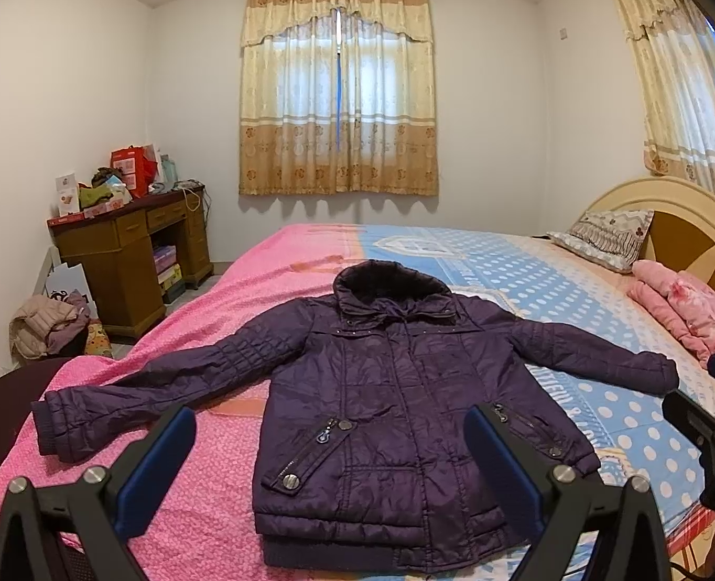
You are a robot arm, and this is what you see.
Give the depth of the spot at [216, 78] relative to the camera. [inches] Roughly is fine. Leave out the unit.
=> 72
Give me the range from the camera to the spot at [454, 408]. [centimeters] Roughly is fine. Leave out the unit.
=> 37
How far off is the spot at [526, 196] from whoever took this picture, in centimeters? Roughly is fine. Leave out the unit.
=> 215
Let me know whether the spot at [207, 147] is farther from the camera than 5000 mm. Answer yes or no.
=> No
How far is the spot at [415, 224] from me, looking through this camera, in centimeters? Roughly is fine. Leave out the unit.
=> 228
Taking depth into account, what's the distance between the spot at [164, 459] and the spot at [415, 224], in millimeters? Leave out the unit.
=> 2316
